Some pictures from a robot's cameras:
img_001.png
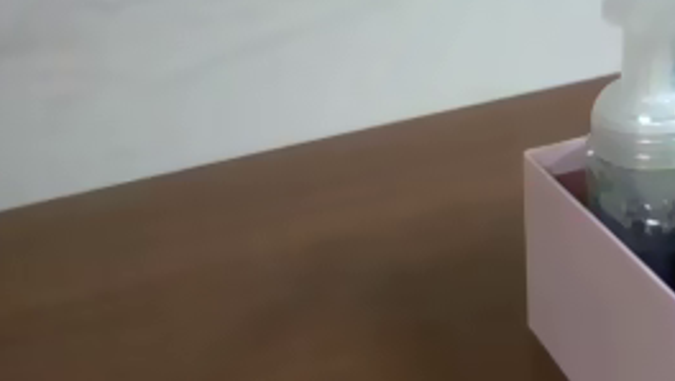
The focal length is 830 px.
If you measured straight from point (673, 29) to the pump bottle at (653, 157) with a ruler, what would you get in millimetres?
44
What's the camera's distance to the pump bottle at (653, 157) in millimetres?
293
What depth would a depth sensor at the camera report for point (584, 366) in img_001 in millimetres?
339
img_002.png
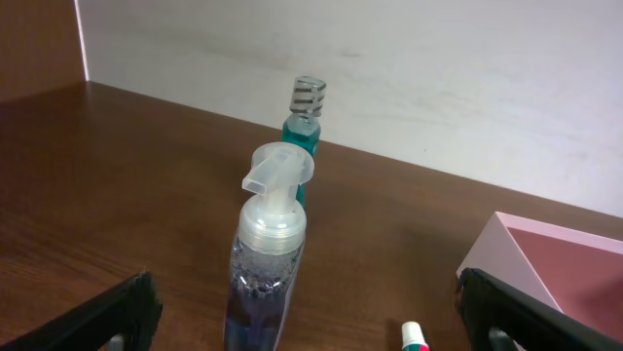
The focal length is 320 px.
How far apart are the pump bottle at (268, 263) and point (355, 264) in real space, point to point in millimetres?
199
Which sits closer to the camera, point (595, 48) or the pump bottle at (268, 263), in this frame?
pump bottle at (268, 263)
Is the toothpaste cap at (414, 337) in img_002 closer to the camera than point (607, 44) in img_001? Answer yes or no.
Yes
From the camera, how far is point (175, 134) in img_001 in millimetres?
623
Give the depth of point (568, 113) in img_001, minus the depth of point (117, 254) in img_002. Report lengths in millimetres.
316
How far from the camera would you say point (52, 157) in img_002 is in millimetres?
408
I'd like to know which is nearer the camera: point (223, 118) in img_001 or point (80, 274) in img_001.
point (80, 274) in img_001
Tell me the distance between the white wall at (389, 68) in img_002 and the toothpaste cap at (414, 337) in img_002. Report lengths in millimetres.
433
